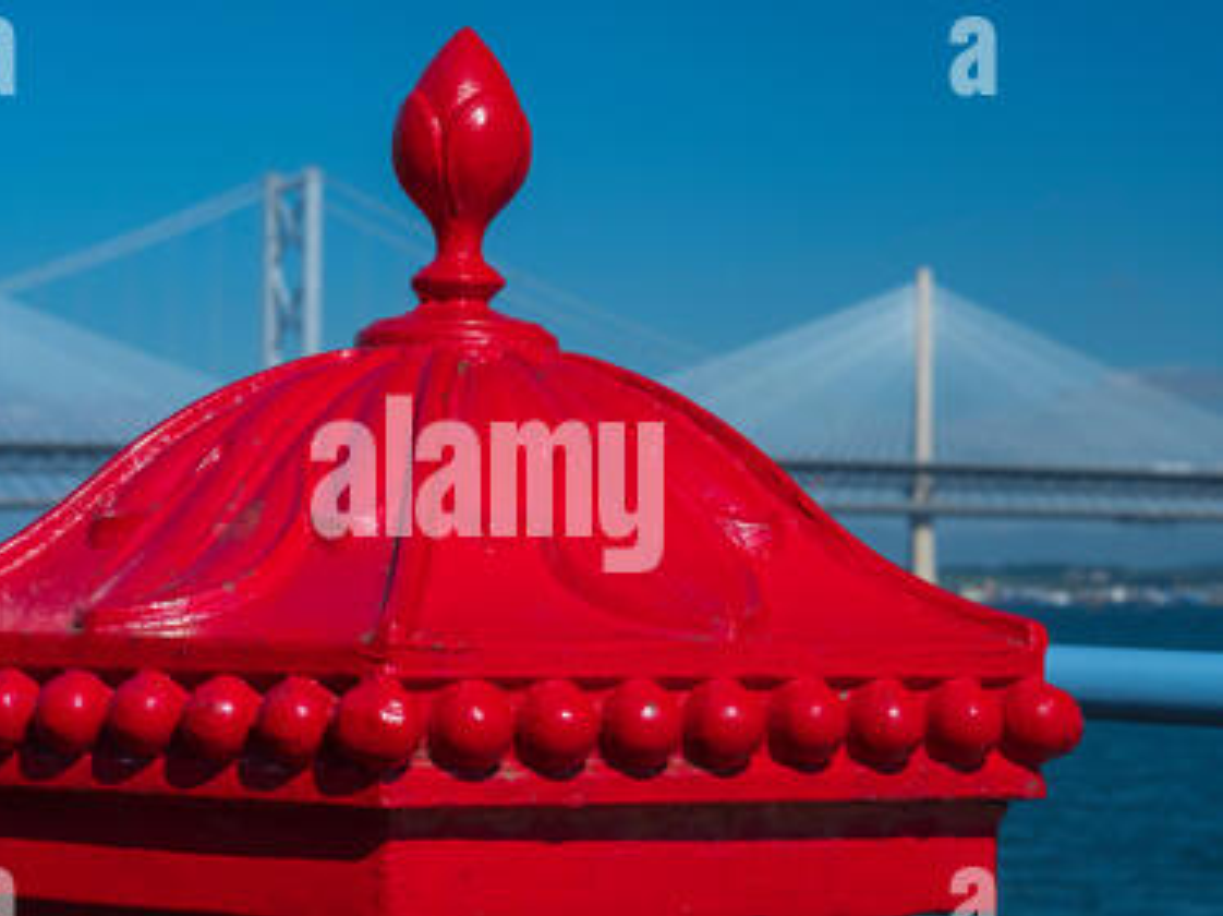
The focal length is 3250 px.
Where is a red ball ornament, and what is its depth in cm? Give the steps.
Pixel: (377, 724)
Endpoints: (341, 708), (420, 740)
Span in the image = sqrt((420 - 341)^2 + (740 - 708)^2) = 85 px
Physical span ≈ 3.5 cm
Distance = focal length * physical span / span in the image = 3250 * 3.5 / 85 = 133.8 cm
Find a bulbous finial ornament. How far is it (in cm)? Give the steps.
Pixel: (462, 197)
Endpoints: (459, 345), (462, 31)
Span in the image = sqrt((462 - 459)^2 + (345 - 31)^2) = 314 px
Physical span ≈ 15.7 cm
Distance = focal length * physical span / span in the image = 3250 * 15.7 / 314 = 162.5 cm
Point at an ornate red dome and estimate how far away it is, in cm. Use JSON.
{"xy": [439, 600], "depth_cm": 139.9}
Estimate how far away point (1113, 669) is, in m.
1.850
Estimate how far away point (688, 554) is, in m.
1.481
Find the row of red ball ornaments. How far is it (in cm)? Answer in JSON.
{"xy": [439, 724], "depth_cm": 135.0}
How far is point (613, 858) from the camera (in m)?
1.412
